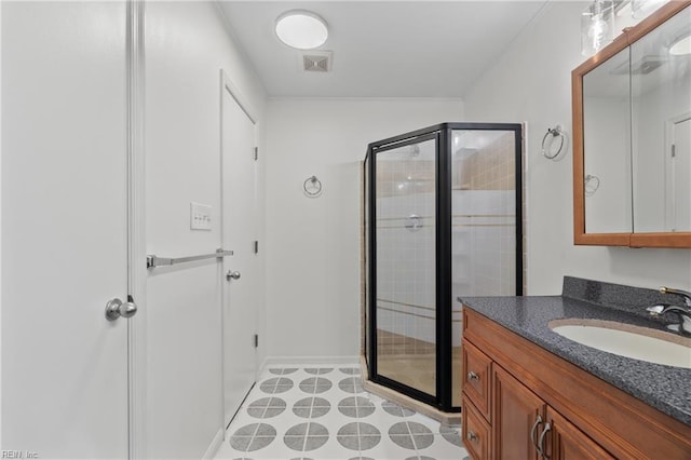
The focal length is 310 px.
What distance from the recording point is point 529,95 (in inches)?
74.4

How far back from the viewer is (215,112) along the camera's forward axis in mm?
1681

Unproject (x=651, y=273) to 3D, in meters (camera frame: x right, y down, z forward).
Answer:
(1.15, 0.16, 1.15)

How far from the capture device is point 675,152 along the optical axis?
1055mm

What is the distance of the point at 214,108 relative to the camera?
1668 mm

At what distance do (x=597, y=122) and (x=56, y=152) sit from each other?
1.91m

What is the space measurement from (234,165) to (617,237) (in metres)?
2.01

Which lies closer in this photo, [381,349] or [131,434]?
[131,434]

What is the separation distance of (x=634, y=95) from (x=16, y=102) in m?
1.90

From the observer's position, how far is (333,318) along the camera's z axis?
281 cm

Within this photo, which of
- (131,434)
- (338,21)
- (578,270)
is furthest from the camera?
(338,21)

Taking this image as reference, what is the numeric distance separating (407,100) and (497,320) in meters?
2.30

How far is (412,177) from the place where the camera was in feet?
7.39

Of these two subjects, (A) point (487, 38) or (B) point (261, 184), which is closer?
(A) point (487, 38)

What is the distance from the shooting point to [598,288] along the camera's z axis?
4.42 ft

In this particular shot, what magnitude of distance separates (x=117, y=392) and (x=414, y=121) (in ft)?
9.10

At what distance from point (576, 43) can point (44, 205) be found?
2.18 metres

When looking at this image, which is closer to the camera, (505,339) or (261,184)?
(505,339)

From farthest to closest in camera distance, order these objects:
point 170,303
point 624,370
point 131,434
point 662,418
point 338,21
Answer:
point 338,21
point 170,303
point 131,434
point 624,370
point 662,418

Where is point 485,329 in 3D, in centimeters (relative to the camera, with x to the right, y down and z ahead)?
(59, 42, 130)

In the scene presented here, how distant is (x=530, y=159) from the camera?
6.15ft

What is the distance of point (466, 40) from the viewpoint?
2.02 meters

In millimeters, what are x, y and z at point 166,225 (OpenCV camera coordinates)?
(-700, -19, 1205)
